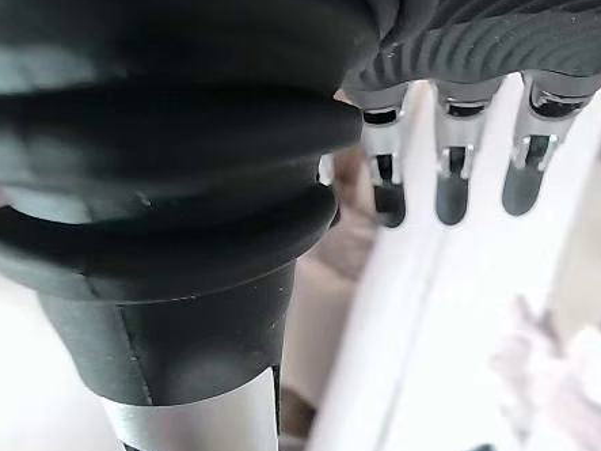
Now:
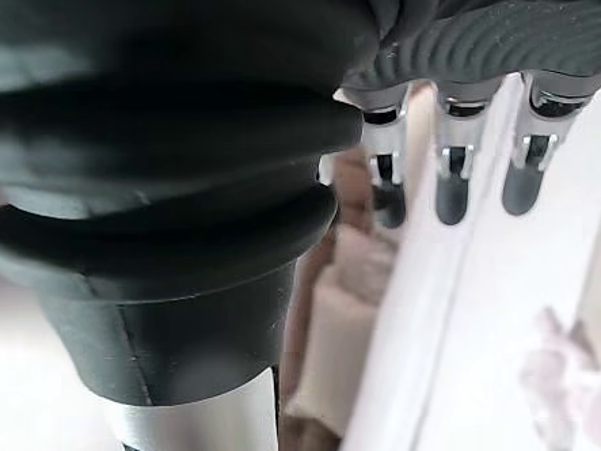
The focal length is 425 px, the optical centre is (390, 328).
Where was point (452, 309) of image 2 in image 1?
[429, 289]
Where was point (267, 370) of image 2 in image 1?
on the gripper
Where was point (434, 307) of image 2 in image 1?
[411, 287]
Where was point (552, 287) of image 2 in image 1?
[526, 275]
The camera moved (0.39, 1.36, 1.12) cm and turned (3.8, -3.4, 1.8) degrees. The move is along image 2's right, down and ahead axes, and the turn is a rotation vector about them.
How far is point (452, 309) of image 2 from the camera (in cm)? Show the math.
Same point in image 1: (429, 289)
Lens distortion: small
With the camera's turn undone = (429, 289) rotated by (-3.8, 3.4, -1.8) degrees = (454, 316)
Disparity in y = 316 - 309 = 7 px, too small to triangulate
Depth by eye: about 78.2 cm
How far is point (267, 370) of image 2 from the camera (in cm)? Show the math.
Same point in image 1: it moves with the camera, so can't triangulate
Depth by eye: about 7.3 cm
